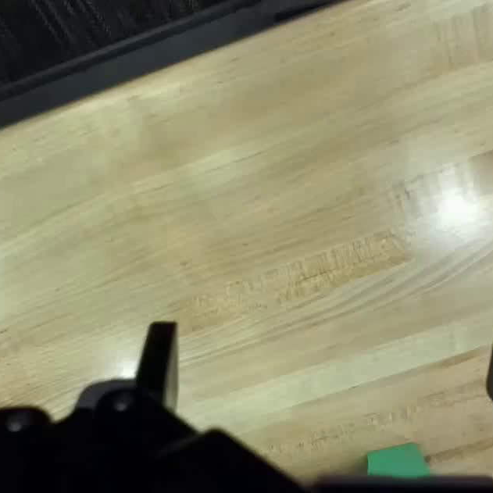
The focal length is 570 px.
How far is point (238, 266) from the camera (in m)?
0.35
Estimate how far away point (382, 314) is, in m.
0.37
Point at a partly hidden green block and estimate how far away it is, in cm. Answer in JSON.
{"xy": [397, 462], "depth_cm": 40.3}
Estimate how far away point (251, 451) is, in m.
0.09
